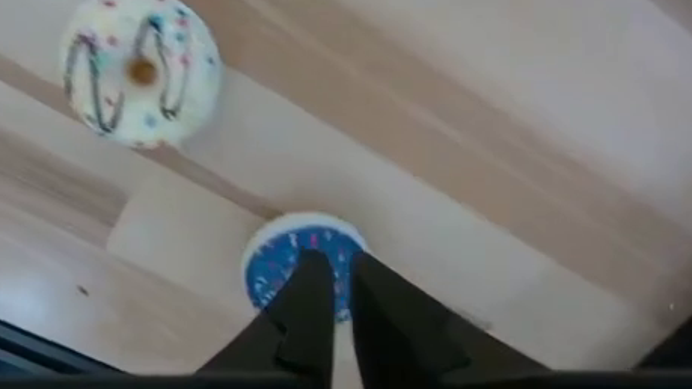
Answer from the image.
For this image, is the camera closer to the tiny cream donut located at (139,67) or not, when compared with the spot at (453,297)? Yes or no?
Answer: Yes
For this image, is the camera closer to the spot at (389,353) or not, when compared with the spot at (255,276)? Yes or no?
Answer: Yes
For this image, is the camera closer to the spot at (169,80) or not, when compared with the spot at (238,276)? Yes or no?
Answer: Yes
